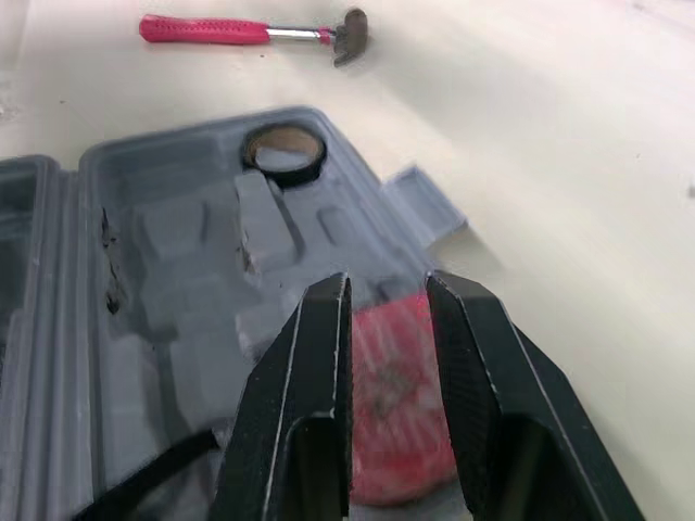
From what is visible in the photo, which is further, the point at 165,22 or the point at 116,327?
the point at 165,22

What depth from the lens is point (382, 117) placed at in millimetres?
249

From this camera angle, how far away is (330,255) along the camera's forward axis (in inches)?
6.62

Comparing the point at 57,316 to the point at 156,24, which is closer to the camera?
the point at 57,316

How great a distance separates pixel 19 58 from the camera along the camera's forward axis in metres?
0.315

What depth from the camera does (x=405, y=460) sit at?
0.351 ft

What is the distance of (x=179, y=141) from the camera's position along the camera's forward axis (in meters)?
0.207

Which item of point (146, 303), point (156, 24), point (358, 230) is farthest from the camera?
point (156, 24)

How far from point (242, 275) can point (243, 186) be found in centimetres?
4.7

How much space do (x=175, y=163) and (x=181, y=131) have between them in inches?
0.64

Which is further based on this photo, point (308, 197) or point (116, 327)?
point (308, 197)

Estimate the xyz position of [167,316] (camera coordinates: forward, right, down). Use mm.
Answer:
(149, -65, 19)

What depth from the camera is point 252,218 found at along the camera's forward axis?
176 mm

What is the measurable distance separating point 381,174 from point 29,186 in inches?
6.38

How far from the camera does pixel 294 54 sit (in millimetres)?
308

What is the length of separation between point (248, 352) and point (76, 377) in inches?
1.97

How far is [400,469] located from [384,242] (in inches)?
3.33

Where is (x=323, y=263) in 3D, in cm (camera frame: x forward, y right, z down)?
(16.6, -1.1, 0.0)

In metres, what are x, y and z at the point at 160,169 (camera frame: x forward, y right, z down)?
(0.203, -0.092, -0.044)

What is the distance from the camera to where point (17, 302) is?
0.487 ft

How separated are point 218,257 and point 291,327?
4.09 inches

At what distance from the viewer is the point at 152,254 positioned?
0.168 meters

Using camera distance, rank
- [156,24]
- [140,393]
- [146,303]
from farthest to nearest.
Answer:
[156,24] → [146,303] → [140,393]
